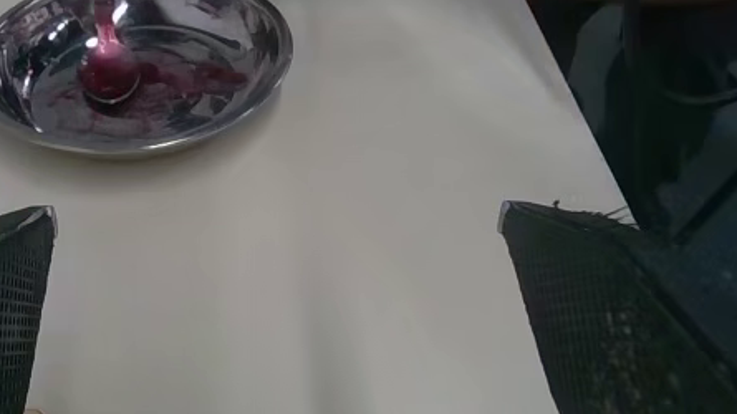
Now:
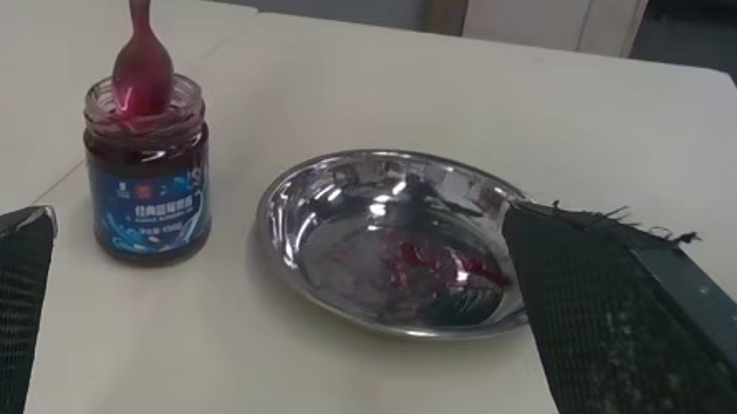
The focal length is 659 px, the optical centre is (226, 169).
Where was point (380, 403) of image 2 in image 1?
[122, 222]
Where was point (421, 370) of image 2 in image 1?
[161, 181]
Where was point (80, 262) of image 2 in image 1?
out of view
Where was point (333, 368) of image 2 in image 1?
[73, 202]
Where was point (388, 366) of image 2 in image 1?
[128, 186]
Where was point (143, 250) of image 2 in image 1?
out of view
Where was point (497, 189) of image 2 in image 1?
out of view
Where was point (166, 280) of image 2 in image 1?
out of view
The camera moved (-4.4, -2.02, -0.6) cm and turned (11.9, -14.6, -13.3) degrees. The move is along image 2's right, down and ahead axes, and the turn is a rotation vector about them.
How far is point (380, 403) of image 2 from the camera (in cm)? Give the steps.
Same point in image 1: (122, 222)
Lens distortion: small
Without the rotation = (122, 222) rotated by (-11.9, 14.6, 13.3) degrees = (263, 356)
Parallax in x = 263 − 380 = -117 px
Pixels from centre = 263 − 226 = 37 px
Depth = (focal length × move right − pixels from centre × move ahead) ÷ parallax = (659 × (-4.4) − 37 × (-0.6)) ÷ (-117) = (-2899.6 − (-22.2)) ÷ (-117) = -2877.4 ÷ (-117) = 24.6 cm
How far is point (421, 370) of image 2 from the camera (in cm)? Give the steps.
Same point in image 1: (161, 181)
Lens distortion: small
Without the rotation = (161, 181) rotated by (-11.9, 14.6, 13.3) degrees = (312, 324)
Parallax in x = 312 − 421 = -109 px
Pixels from centre = 312 − 226 = 86 px
Depth = (focal length × move right − pixels from centre × move ahead) ÷ parallax = (659 × (-4.4) − 86 × (-0.6)) ÷ (-109) = (-2899.6 − (-51.6)) ÷ (-109) = -2848 ÷ (-109) = 26.1 cm
